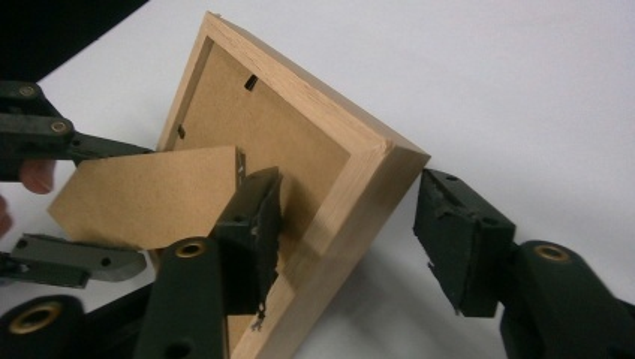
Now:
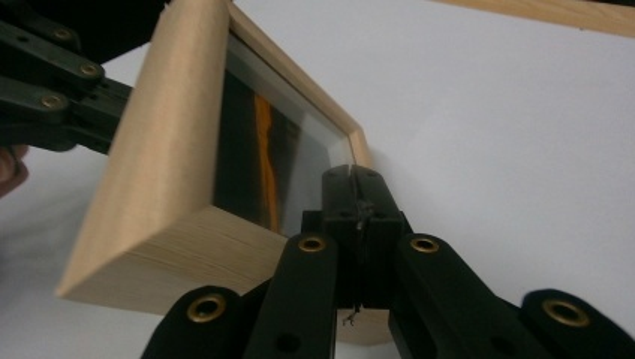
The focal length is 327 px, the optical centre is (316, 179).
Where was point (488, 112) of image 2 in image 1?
[436, 69]
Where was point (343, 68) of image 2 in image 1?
[291, 36]
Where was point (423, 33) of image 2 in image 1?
out of view
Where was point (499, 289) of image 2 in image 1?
hidden
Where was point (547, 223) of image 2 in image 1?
[486, 189]
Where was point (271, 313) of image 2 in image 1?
on the gripper
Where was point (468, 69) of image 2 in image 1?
[418, 20]
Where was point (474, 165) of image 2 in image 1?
[416, 132]
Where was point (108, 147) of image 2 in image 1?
moved
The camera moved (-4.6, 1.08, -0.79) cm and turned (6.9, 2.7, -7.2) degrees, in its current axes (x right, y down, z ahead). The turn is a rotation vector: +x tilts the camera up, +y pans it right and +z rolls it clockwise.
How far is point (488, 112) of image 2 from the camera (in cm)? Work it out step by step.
Same point in image 1: (436, 69)
Lens distortion: small
Without the rotation = (436, 69) rotated by (-6.9, -2.7, 7.2) degrees = (425, 127)
Shift in x = 425 − 488 = -63 px
Pixels from centre = 425 − 316 = 109 px
Depth = (focal length × move right − pixels from centre × move ahead) / shift = (327 × (-4.6) − 109 × (-0.79)) / (-63) = (-1504.2 − (-86.11)) / (-63) = -1418.09 / (-63) = 22.5 cm
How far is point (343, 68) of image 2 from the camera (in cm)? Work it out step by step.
Same point in image 1: (291, 36)
Lens distortion: small
Without the rotation = (291, 36) rotated by (-6.9, -2.7, 7.2) degrees = (292, 77)
Shift in x = 292 − 343 = -51 px
Pixels from centre = 292 − 316 = -24 px
Depth = (focal length × move right − pixels from centre × move ahead) / shift = (327 × (-4.6) − (-24) × (-0.79)) / (-51) = (-1504.2 − 18.96) / (-51) = -1523.16 / (-51) = 29.9 cm
